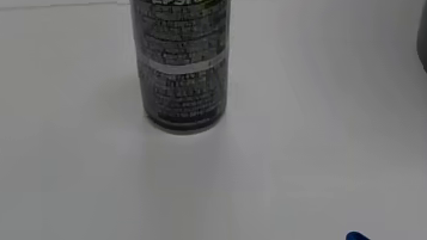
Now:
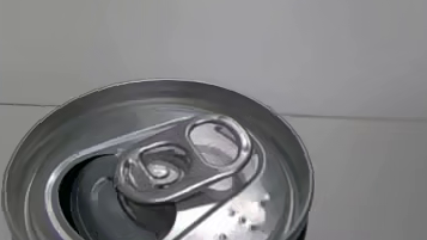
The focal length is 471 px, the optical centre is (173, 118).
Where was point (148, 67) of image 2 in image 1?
out of view
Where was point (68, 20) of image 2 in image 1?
out of view
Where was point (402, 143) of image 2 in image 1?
[324, 6]
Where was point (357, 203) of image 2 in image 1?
[299, 33]
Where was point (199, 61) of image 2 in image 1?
out of view
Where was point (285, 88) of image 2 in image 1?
out of view
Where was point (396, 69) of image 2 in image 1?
out of view
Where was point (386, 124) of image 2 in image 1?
out of view
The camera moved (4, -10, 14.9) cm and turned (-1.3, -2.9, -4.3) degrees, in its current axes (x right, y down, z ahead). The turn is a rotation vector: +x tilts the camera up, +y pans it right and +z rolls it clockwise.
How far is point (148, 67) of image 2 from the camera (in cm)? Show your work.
Same point in image 1: out of view, so can't triangulate
Depth by eye ~ 26.2 cm
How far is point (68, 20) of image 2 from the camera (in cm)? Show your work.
Same point in image 1: out of view, so can't triangulate
Depth by eye ~ 29.6 cm
